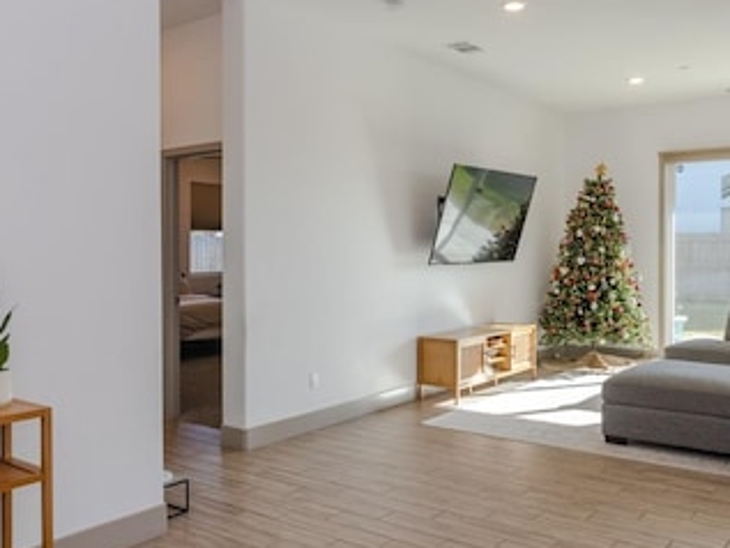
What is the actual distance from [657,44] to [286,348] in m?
4.03

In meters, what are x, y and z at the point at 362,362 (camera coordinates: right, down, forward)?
(-0.02, 0.74, 6.10)

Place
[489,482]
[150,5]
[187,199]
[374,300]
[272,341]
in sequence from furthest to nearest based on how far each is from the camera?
[187,199], [374,300], [272,341], [489,482], [150,5]

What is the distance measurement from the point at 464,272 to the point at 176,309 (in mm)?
3007

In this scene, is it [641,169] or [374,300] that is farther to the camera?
[641,169]

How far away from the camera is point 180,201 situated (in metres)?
6.06

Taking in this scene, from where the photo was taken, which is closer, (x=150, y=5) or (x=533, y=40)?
(x=150, y=5)

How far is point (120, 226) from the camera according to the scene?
3.44m

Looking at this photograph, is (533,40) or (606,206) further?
(606,206)

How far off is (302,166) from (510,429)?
2554 millimetres

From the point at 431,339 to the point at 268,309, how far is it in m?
2.00

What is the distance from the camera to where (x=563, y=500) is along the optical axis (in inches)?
161

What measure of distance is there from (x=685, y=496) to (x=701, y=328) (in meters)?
5.13

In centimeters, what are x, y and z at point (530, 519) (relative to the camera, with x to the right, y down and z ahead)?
(86, 127, 381)

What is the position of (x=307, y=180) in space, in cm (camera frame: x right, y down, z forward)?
(-44, -71, 552)

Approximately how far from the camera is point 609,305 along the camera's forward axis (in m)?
8.23

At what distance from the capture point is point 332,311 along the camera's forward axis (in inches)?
227

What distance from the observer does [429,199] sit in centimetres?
685

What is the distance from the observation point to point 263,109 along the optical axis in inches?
202

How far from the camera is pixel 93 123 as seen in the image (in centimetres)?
331

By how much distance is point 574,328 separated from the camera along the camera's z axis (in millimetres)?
8348

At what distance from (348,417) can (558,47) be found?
3.62 m

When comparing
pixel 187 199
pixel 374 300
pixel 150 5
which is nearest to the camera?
pixel 150 5
